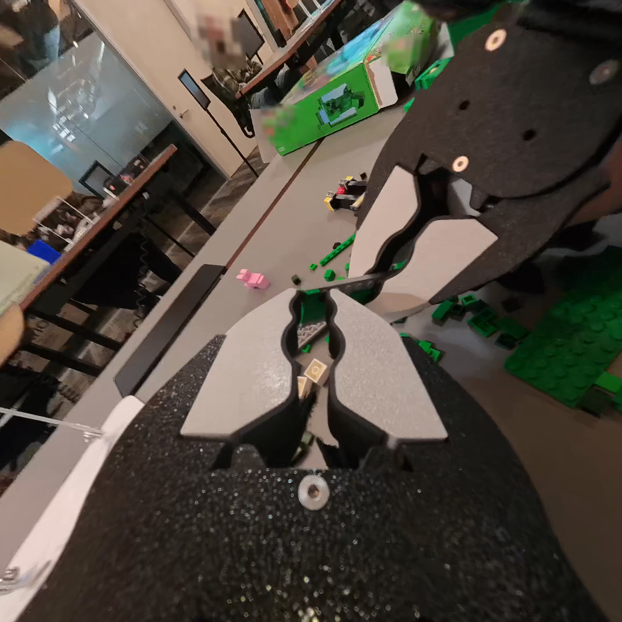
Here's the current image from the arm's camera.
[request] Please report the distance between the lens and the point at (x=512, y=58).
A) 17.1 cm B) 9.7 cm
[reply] B
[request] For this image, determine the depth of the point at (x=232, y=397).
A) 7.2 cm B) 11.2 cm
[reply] A
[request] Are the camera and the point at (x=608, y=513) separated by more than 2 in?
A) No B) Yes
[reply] B
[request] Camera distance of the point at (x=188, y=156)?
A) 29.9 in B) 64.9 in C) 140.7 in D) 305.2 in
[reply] C
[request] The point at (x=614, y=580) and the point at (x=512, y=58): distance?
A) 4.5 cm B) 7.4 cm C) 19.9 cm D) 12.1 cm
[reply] C
